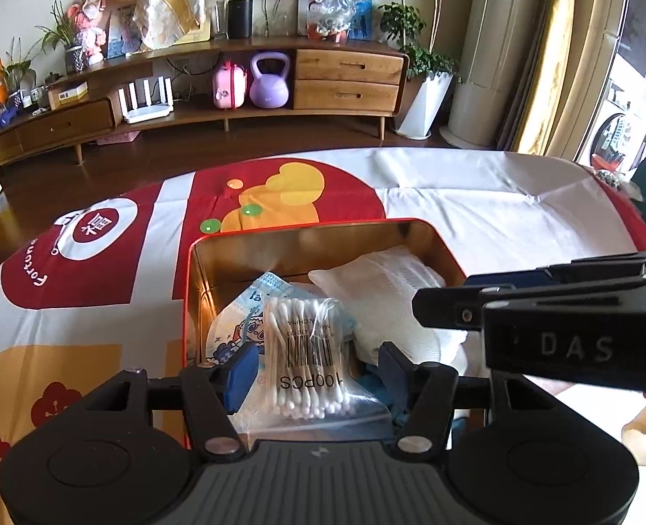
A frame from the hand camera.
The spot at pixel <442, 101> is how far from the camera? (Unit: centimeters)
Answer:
The depth is 160.2 cm.
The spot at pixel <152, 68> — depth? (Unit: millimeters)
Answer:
Looks like 1203 mm.
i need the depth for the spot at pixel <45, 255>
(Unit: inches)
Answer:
Its depth is about 10.3 in.
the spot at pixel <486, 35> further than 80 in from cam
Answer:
nope
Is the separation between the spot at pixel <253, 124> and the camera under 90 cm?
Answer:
nope
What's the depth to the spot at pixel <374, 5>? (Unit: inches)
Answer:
The camera is 50.1 in from the spot at pixel <374, 5>.
